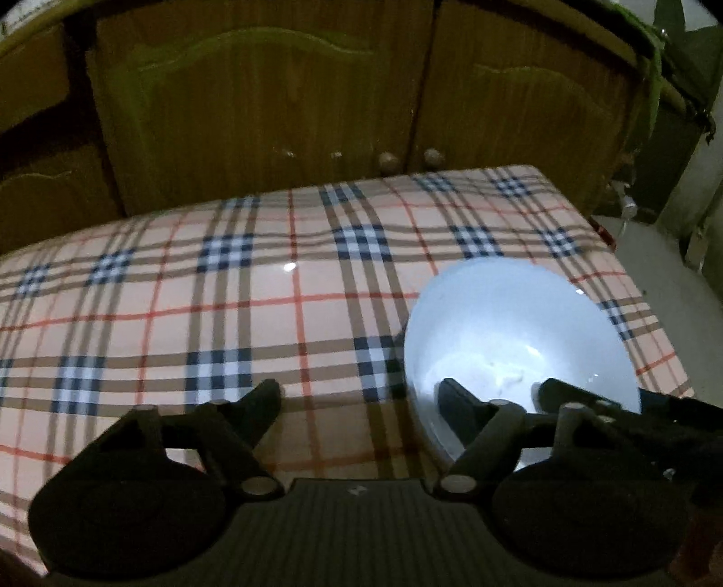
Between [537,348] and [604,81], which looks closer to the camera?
[537,348]

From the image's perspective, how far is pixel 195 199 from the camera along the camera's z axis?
372 mm

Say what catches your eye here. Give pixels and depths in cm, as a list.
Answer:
- white bowl (515, 325): 17.2 cm

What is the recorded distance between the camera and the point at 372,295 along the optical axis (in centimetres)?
22.0

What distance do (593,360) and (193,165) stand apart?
1.398ft

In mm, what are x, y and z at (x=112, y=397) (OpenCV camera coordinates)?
(-147, 53, 154)

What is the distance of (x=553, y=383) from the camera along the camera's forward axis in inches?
6.18

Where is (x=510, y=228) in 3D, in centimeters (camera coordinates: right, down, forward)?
(14.3, -7.6, 29.3)

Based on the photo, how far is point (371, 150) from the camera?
0.369 meters

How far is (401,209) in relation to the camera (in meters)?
0.286

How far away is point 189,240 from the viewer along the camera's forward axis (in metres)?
0.235

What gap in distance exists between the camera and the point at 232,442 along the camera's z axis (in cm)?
7.7

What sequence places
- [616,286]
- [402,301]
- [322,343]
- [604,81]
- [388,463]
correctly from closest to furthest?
[388,463]
[322,343]
[402,301]
[616,286]
[604,81]

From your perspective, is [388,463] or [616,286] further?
[616,286]

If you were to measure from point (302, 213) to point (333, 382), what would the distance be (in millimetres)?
165

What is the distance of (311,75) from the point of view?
0.288 metres

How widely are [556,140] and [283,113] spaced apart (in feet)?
1.207

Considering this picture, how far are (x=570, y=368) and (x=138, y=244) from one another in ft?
1.053
